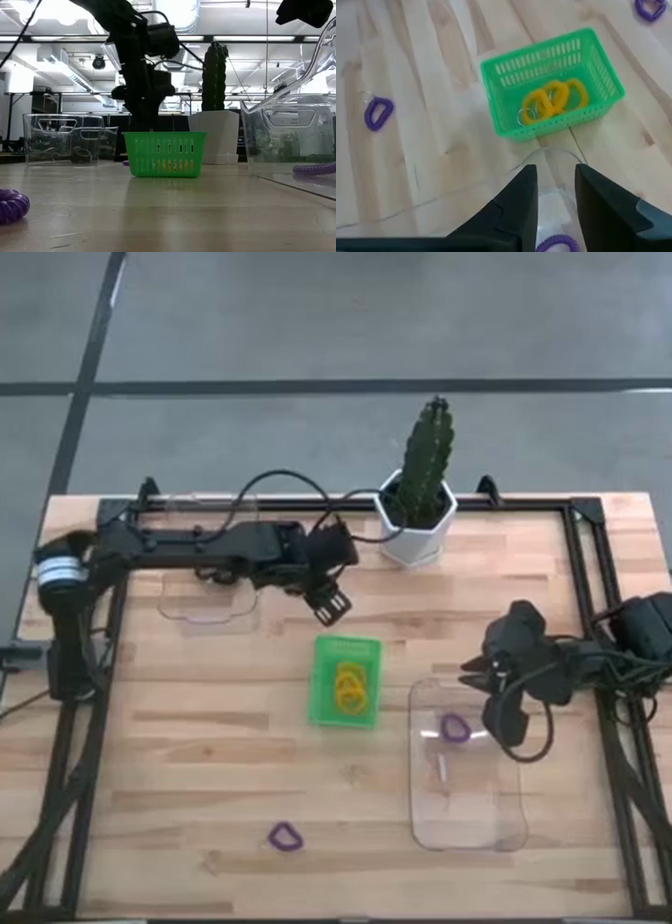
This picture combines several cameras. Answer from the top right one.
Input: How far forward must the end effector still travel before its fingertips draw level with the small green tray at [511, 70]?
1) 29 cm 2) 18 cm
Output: 1)
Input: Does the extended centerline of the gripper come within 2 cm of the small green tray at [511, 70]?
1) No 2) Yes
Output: 1)
